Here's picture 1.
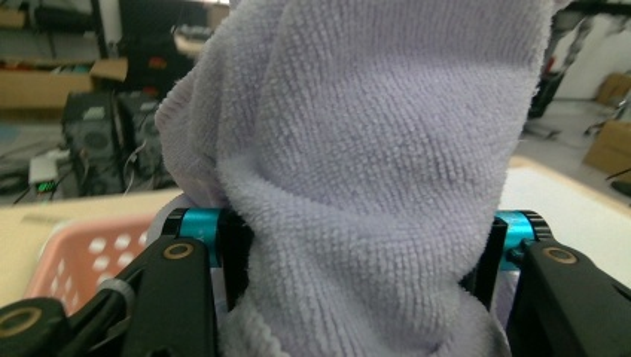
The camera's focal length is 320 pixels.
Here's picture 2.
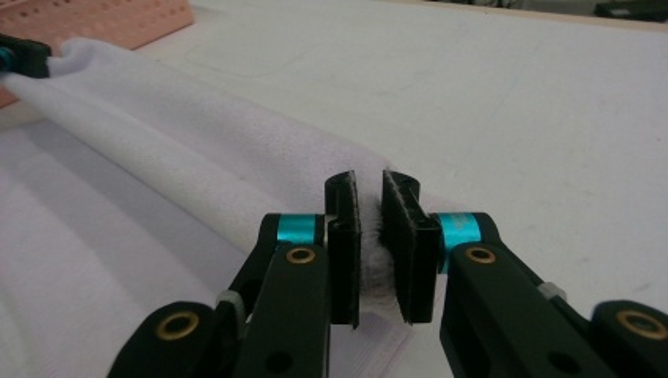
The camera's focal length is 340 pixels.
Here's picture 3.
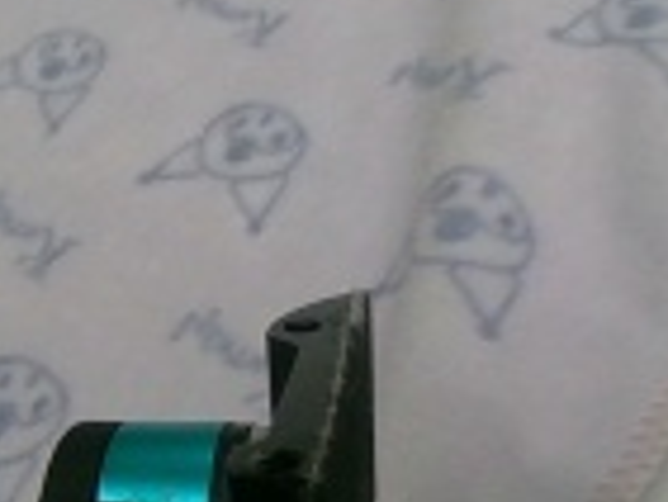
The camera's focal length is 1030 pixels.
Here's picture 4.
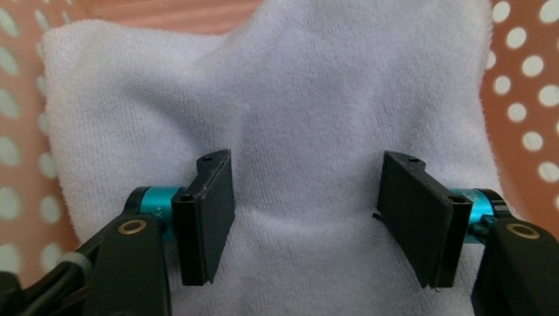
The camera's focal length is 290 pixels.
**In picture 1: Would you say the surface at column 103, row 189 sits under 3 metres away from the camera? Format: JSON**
{"answer": true}

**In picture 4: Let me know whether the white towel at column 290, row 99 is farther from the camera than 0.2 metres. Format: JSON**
{"answer": false}

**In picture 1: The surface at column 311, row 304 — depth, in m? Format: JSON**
{"answer_m": 0.061}

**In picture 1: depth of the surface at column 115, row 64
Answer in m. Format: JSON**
{"answer_m": 1.928}

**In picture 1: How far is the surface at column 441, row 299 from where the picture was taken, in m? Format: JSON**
{"answer_m": 0.063}

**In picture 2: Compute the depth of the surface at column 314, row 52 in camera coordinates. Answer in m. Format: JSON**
{"answer_m": 0.363}

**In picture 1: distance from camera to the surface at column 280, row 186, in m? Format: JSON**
{"answer_m": 0.069}

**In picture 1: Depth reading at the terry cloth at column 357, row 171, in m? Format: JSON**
{"answer_m": 0.064}

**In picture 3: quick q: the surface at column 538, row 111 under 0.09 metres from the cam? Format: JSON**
{"answer": false}

